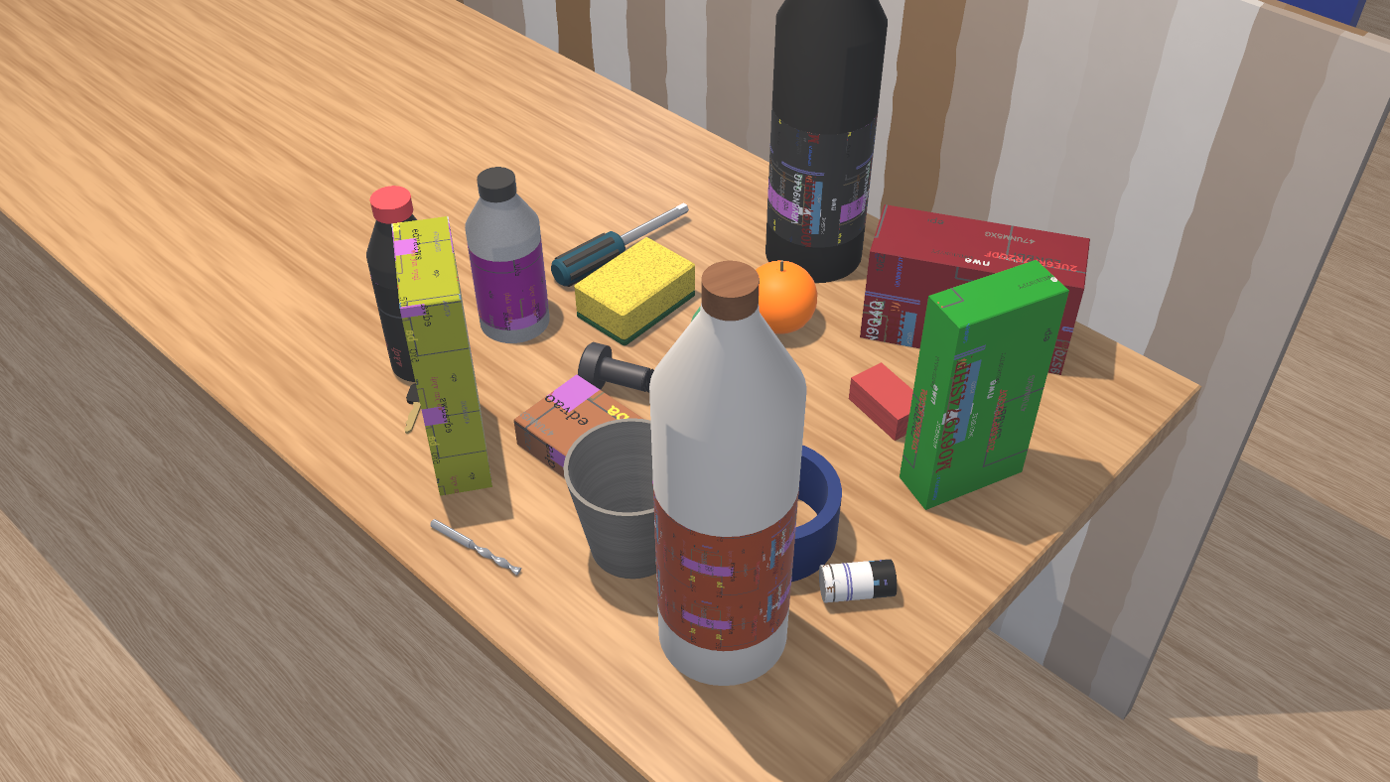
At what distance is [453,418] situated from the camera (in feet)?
3.02

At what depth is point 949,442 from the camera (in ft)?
3.01

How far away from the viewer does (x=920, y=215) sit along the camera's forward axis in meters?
1.07

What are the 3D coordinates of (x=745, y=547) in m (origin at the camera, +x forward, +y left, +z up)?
(0.756, -0.029, -0.091)

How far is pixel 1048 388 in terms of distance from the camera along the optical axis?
3.462 ft

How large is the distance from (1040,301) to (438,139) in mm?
700

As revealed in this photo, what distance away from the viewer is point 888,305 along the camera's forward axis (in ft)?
3.50

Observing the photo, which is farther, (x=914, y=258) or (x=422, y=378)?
(x=914, y=258)

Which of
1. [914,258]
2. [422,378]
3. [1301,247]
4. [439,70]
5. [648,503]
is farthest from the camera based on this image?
[439,70]

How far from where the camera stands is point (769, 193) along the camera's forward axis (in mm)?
1125

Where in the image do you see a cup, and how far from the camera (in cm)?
[616,485], 94.1 cm

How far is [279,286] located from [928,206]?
2.242ft

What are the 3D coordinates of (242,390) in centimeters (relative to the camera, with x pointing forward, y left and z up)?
(105.6, 36.9, 0.0)

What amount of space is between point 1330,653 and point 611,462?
48.28 inches

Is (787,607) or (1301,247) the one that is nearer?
(787,607)

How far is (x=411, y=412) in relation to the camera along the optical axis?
40.67 inches

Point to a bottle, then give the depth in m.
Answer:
[506, 260], 1.034 m

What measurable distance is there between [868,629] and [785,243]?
38.5 cm

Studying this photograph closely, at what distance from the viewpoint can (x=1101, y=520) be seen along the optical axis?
1.48 metres
